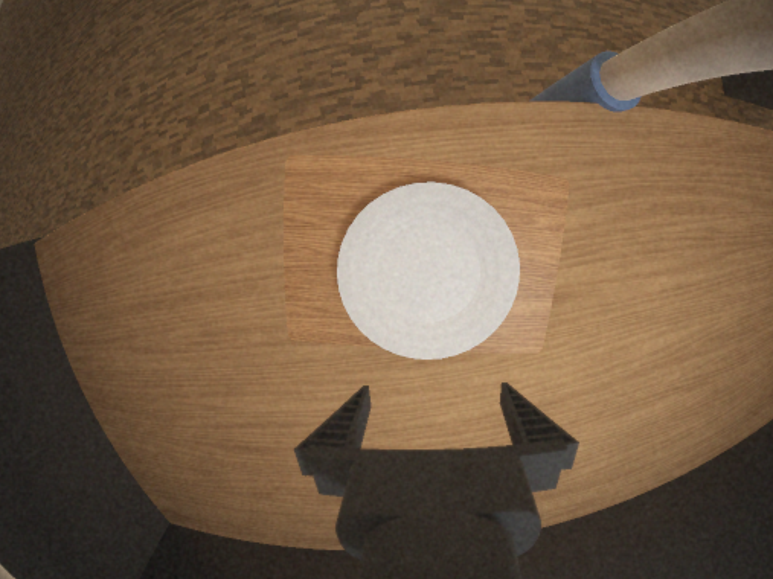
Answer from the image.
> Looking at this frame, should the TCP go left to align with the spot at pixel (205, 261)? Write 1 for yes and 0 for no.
1
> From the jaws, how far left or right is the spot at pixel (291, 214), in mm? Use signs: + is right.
-183
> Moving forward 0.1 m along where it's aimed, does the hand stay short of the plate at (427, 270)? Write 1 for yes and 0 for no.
1
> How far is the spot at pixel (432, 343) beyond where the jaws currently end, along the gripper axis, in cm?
28.3
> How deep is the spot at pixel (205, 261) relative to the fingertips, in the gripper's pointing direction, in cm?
27.6
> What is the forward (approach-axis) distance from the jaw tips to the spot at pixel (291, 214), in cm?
28.2
